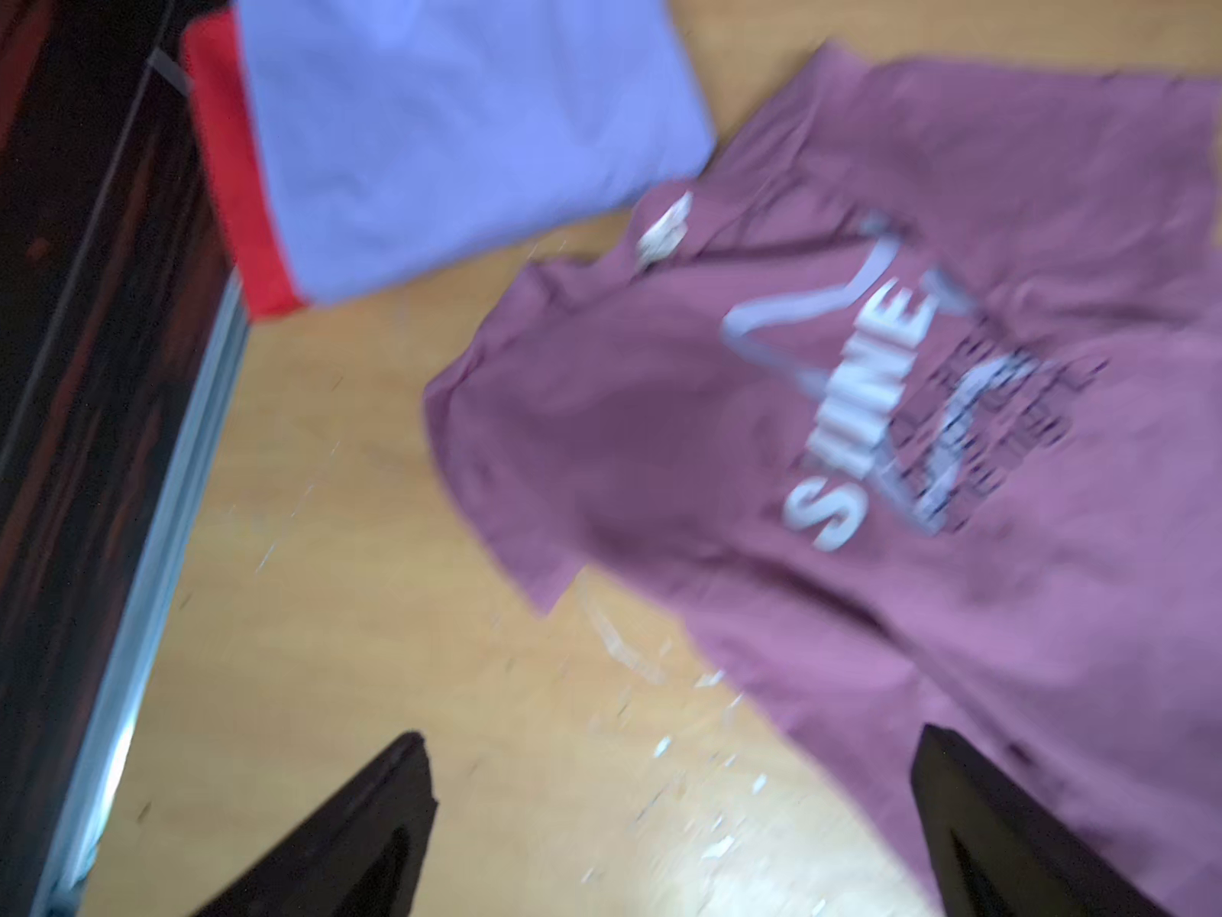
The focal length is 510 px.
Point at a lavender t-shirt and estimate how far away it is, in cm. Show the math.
Location: (971, 441)
Edge pixels: (903, 63), (903, 857)
Span in pixels = 857 - 63 = 794 px
Actual span: about 36.4 cm
Depth = focal length * actual span / span in pixels = 510 * 36.4 / 794 = 23.4 cm
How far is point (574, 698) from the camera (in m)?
0.242
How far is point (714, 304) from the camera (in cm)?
26.7
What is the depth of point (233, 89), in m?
0.280
